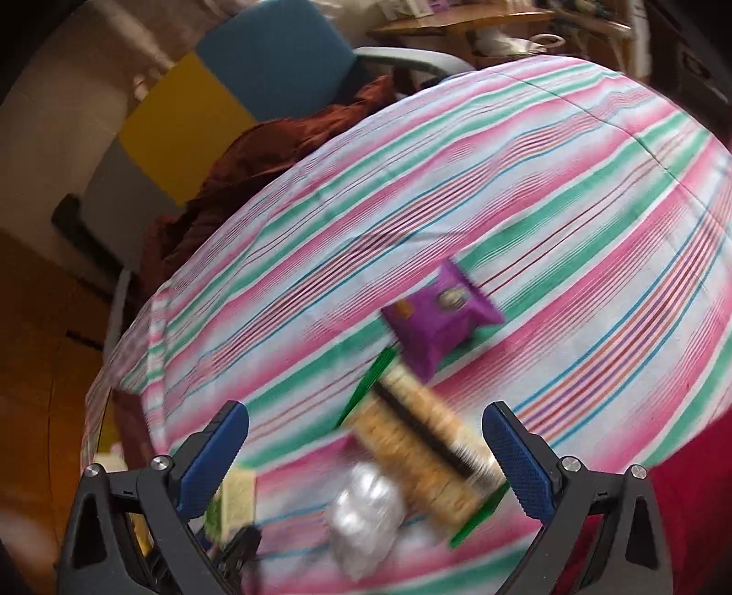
[request] Determine the distance from the spot at (263,360) to the spot at (448,371).
1. 0.07 m
2. 0.16 m
[reply] 2.
[request] Determine the distance from the spot at (487,229) to the spot at (448,171).
1. 0.05 m
2. 0.08 m
[reply] 2.
[request] Determine the distance from the spot at (455,206) to the spot at (184,196).
1. 1.72 m
2. 0.91 m
3. 3.25 m
4. 0.48 m
[reply] 2.
